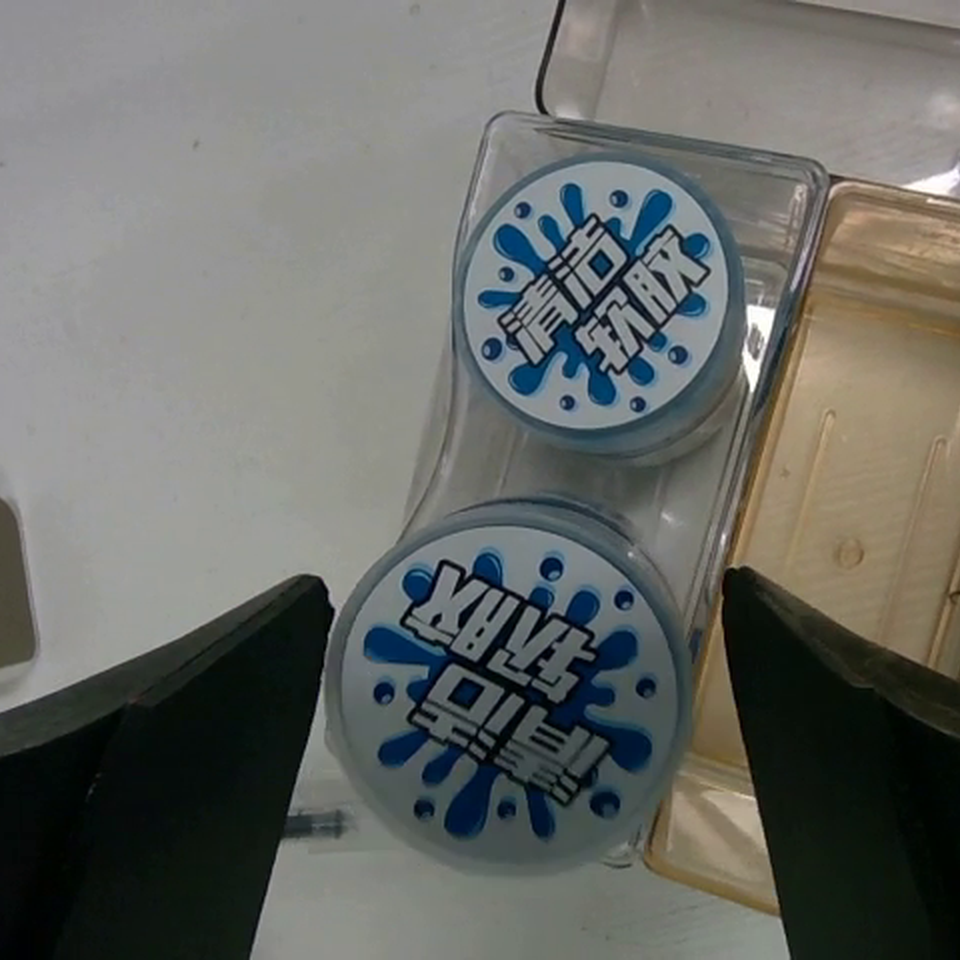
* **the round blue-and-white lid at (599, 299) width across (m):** 0.062
